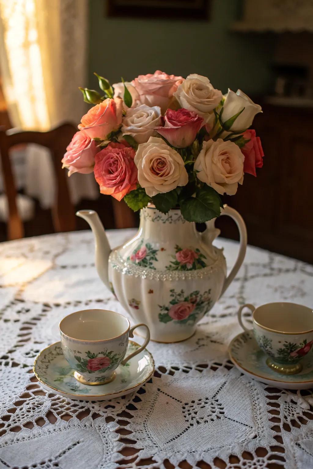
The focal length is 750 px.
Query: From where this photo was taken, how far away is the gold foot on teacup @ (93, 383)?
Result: I'd estimate 93.3 cm.
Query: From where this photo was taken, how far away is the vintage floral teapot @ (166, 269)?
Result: I'd estimate 99.5 cm.
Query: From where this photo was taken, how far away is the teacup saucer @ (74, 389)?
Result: I'd estimate 92.0 cm.
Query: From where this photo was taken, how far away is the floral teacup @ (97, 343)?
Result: I'd estimate 89.1 cm.
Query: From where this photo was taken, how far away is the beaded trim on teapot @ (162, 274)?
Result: I'd estimate 99.3 cm.
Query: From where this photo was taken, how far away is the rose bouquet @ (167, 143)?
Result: I'd estimate 94.6 cm.
